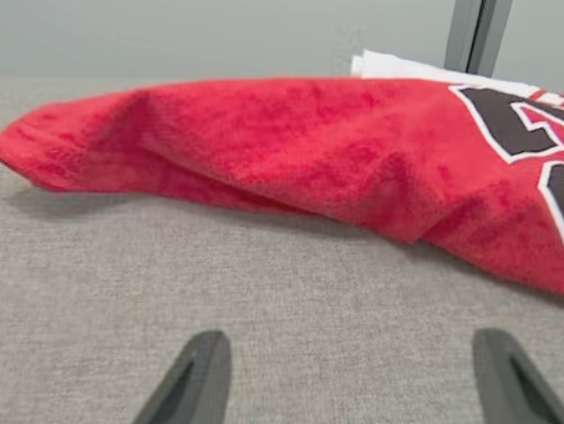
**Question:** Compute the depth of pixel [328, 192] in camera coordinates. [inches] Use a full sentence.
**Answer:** Pixel [328, 192] lies at roughly 9.0in from the camera.

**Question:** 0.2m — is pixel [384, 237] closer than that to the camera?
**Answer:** No.

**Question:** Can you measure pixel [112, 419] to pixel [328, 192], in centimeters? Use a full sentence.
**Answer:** The straight-line distance between pixel [112, 419] and pixel [328, 192] is 10.9cm.

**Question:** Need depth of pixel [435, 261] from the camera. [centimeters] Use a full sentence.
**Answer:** Along the camera's viewing axis, pixel [435, 261] is 22.8cm out.

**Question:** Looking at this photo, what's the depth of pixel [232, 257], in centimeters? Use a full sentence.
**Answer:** Measured from the camera, pixel [232, 257] is 22.8cm away.

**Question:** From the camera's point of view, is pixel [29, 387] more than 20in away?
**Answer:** No.

